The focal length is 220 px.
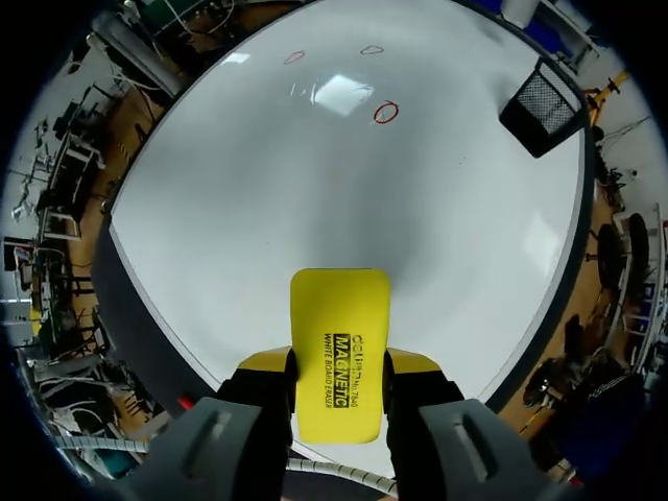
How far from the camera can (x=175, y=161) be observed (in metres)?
0.21

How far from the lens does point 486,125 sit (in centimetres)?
17.5

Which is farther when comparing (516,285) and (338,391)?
(516,285)

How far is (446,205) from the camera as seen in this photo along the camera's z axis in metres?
0.18

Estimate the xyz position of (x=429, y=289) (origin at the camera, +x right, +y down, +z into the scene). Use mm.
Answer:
(77, 29, 175)

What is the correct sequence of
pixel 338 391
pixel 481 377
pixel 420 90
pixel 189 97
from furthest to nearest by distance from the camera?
pixel 189 97, pixel 420 90, pixel 481 377, pixel 338 391

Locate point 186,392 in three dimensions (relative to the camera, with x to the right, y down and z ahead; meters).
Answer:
(-0.203, 0.183, 0.196)

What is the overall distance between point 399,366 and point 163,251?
0.889 feet

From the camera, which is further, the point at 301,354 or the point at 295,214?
the point at 295,214

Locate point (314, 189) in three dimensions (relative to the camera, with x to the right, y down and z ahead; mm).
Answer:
(-22, -59, 188)

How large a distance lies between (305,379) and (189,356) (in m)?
0.20

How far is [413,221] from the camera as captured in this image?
0.18 m

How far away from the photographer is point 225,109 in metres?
0.20

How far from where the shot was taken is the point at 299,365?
91mm

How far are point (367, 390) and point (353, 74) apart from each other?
0.29 metres

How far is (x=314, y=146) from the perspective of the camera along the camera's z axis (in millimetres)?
190

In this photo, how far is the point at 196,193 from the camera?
0.20 m

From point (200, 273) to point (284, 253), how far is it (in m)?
0.10

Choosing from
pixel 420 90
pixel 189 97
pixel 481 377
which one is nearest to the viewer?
pixel 481 377

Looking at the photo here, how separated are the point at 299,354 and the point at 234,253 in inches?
5.42

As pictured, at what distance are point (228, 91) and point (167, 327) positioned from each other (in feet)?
1.04

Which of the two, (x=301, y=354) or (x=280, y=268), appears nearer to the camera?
(x=301, y=354)

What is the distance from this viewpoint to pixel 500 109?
174 mm
